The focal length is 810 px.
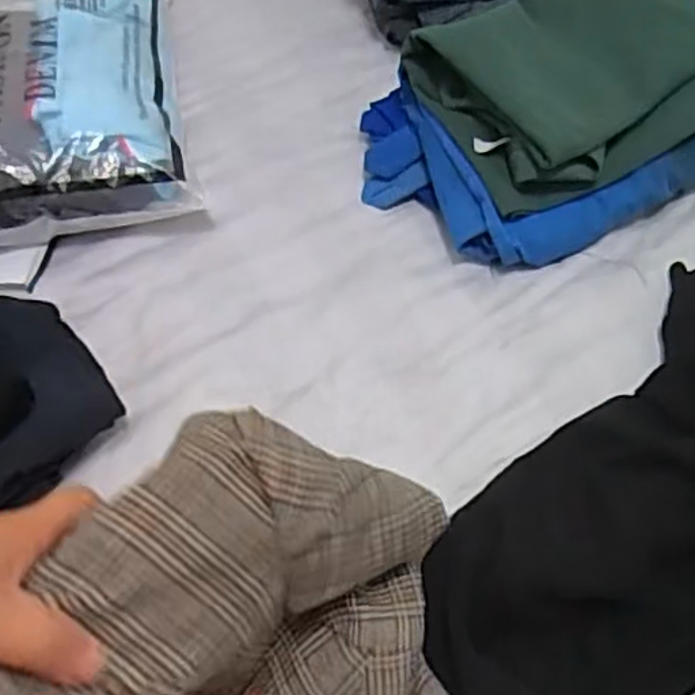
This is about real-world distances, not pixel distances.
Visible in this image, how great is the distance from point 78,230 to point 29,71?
0.508 feet

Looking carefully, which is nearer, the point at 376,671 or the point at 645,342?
the point at 376,671

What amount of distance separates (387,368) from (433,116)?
0.746ft

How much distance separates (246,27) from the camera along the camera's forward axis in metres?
0.848

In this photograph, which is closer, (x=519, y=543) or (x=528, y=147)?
(x=519, y=543)

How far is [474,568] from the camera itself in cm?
52.6

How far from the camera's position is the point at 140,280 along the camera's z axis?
2.218 feet

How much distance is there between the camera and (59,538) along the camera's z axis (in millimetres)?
387

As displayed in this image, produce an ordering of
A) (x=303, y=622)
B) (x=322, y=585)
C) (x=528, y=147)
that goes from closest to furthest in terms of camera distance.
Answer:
1. (x=322, y=585)
2. (x=303, y=622)
3. (x=528, y=147)

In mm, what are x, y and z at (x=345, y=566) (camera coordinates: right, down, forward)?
(1, 110, 454)

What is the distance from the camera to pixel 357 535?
0.455 metres

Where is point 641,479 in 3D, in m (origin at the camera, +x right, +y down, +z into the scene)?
(0.185, 0.079, 0.520)

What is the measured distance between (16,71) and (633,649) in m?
0.639

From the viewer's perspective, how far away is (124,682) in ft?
1.262

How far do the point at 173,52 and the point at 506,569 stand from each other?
0.610 meters

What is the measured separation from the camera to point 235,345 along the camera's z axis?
651mm

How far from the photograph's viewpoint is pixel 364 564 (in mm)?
462

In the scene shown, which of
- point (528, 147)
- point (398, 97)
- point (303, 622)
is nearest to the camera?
point (303, 622)

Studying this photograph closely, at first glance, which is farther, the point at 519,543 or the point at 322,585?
the point at 519,543

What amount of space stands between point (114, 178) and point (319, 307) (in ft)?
0.636

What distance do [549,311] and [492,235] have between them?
7.5 centimetres

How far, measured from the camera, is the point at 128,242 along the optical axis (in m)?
0.696

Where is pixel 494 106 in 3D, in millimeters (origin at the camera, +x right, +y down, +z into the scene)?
(121, -199, 637)
